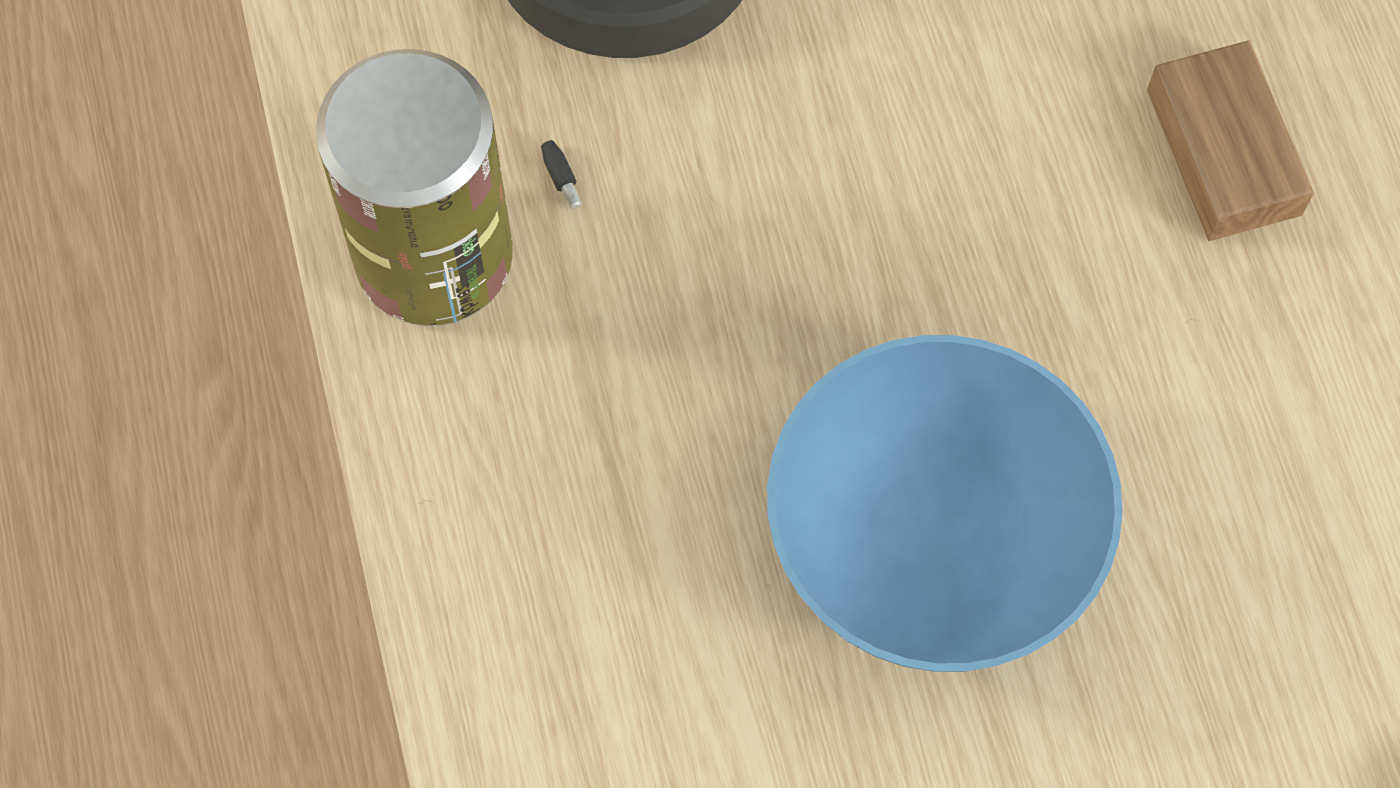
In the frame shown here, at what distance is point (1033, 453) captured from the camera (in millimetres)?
1021

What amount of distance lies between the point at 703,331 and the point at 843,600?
132mm

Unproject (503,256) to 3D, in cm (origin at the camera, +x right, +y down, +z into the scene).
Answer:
(-8.0, -5.6, 104.0)

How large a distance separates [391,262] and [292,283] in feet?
3.589

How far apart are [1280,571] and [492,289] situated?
1.104 ft

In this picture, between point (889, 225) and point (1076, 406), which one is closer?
point (1076, 406)

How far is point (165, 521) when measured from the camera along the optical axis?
1.997 m

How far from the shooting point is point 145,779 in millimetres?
1923

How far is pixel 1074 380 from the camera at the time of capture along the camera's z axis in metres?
1.049

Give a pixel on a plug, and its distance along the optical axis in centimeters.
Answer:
(560, 173), 107.3 centimeters

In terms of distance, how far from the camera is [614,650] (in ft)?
3.306

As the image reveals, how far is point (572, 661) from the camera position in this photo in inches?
39.61

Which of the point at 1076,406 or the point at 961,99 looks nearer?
the point at 1076,406

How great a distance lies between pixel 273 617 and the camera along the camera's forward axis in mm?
1969

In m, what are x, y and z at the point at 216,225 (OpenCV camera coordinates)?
(-0.393, -0.137, 2.088)

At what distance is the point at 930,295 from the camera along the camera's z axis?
3.487ft

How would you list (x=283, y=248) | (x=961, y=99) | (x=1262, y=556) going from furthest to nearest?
1. (x=283, y=248)
2. (x=961, y=99)
3. (x=1262, y=556)

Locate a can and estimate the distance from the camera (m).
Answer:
(417, 185), 0.945 m

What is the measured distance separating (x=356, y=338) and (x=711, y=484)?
159mm
